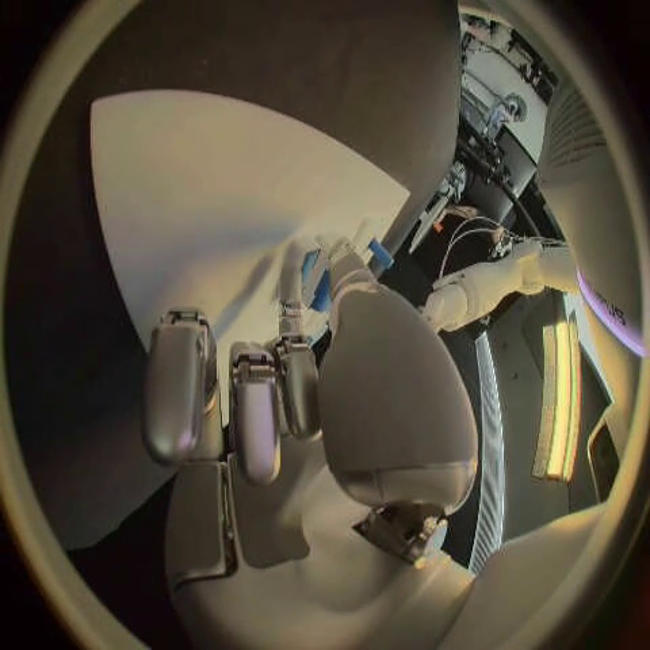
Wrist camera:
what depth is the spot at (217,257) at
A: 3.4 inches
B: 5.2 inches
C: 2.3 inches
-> A
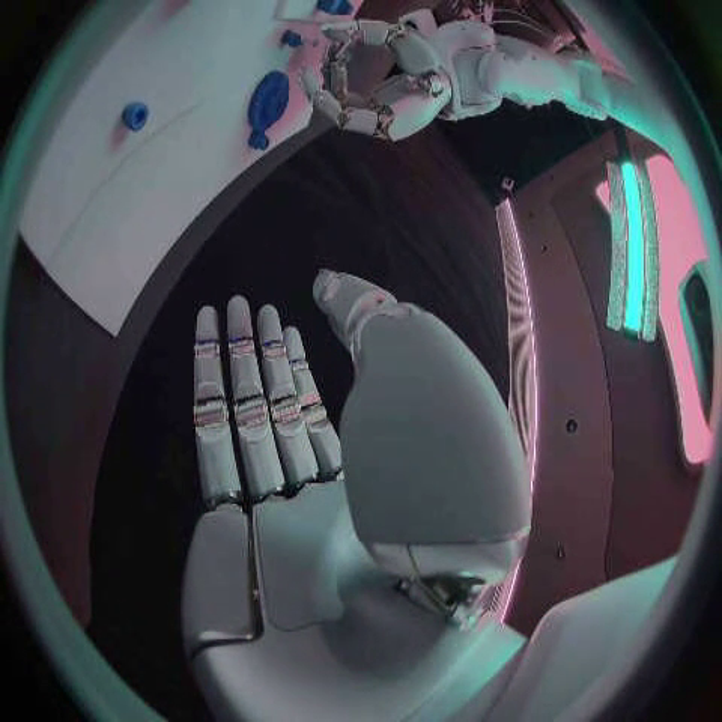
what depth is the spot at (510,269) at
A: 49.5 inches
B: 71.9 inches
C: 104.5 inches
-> B
